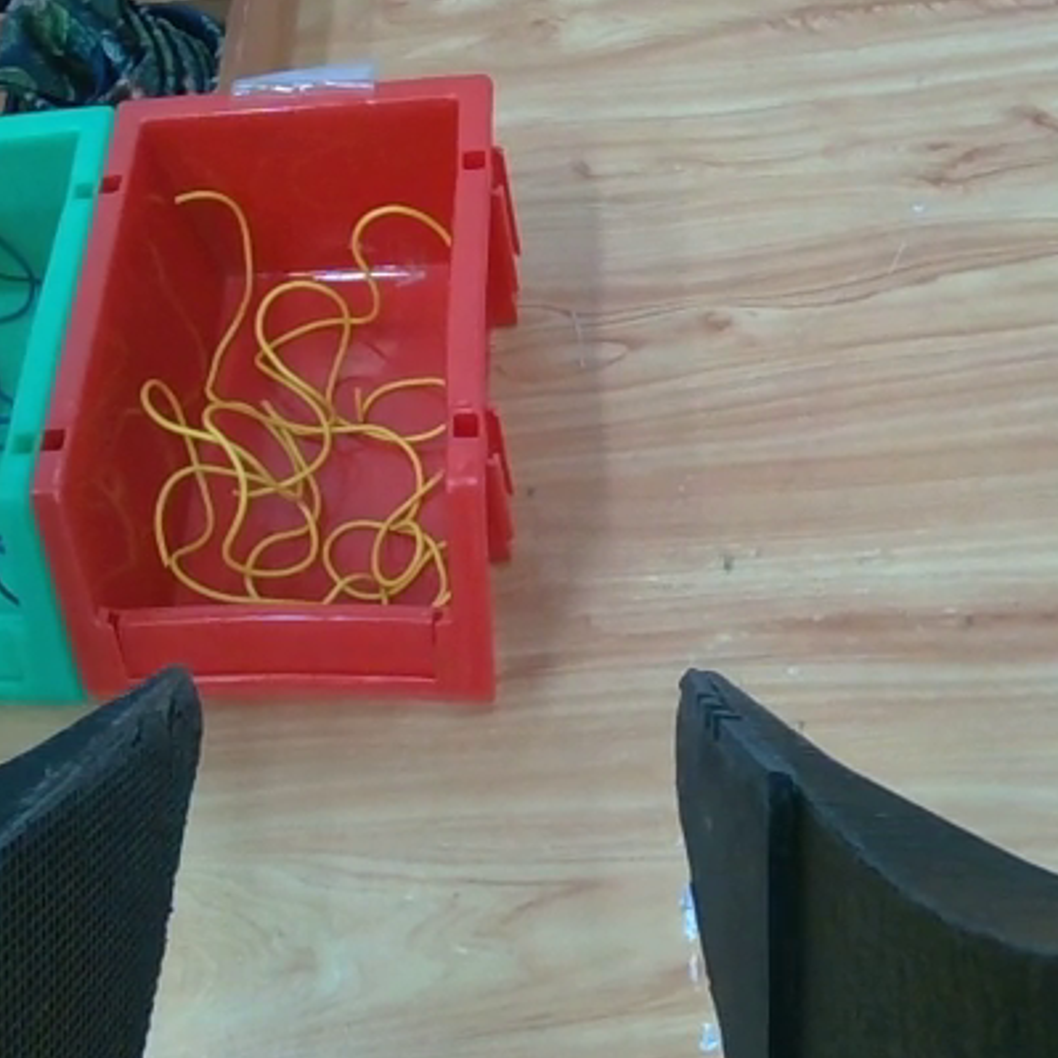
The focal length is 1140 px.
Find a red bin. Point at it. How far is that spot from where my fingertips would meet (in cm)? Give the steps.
Where the fingertips would meet: at (439, 701), depth ~ 14.9 cm
Red bin: at (242, 529), depth ~ 37.4 cm
Ahead = object depth - fingertip depth = 37.4 - 14.9 = 22.5 cm
Right of the fingertips ~ -7.4 cm
Down from the fingertips ~ -2.7 cm
Distance = sqrt(ahead**2 + right**2 + down**2) = sqrt(22.5**2 + (-7.4)**2 + (-2.7)**2) = 23.8 cm
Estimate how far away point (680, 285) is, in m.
0.39
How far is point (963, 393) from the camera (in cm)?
36.1
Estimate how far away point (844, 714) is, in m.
0.33
